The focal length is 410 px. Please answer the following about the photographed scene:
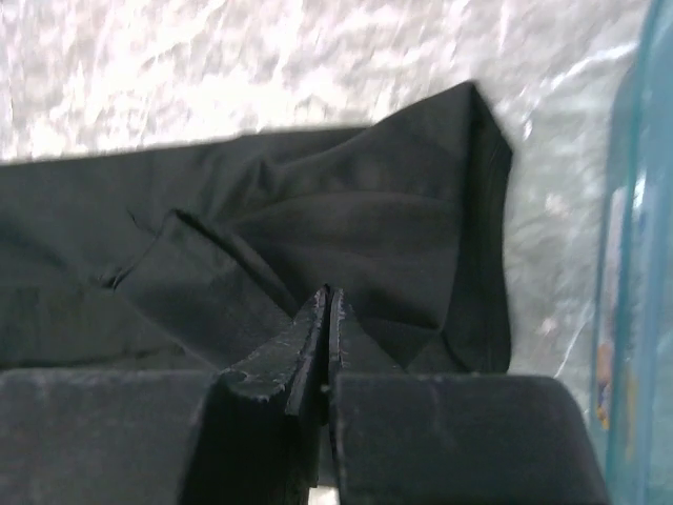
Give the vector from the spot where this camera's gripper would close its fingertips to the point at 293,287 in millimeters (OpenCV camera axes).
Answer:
(-26, 5, 107)

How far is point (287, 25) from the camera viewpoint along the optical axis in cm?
25.3

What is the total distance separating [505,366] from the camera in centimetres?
24.9

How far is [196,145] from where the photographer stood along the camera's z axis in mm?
264

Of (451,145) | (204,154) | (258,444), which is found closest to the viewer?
(258,444)

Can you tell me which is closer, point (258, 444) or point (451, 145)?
point (258, 444)

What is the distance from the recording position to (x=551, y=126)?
0.241 m

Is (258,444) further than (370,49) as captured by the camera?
No

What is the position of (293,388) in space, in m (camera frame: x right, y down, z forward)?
(-0.008, 0.022, 0.065)

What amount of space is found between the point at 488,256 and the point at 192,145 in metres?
0.198

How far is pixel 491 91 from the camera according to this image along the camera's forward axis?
243mm

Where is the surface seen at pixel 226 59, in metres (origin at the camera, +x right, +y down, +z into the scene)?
(-0.075, -0.121, 0.259)

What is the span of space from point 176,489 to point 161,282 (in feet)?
0.829

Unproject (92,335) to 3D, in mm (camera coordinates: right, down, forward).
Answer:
(-175, 58, 282)

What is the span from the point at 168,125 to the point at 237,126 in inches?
1.82

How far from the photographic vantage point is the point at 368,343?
0.312ft

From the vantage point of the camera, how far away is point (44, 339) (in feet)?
0.941

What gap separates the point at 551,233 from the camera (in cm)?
24.6

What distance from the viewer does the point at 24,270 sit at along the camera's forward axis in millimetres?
283

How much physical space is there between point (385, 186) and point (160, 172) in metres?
0.147

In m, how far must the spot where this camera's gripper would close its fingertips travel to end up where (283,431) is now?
0.098

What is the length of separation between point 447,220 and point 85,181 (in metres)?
0.239

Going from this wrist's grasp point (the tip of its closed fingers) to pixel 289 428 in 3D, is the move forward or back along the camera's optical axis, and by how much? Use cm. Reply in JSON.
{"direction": "back", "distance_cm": 9.5}

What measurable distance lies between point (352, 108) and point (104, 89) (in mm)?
165

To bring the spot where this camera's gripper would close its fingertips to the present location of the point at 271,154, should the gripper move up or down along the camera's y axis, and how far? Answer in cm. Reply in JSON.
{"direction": "up", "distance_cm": 7.8}

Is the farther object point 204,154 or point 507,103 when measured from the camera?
point 204,154

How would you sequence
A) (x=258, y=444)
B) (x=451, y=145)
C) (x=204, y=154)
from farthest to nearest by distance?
(x=204, y=154) > (x=451, y=145) > (x=258, y=444)
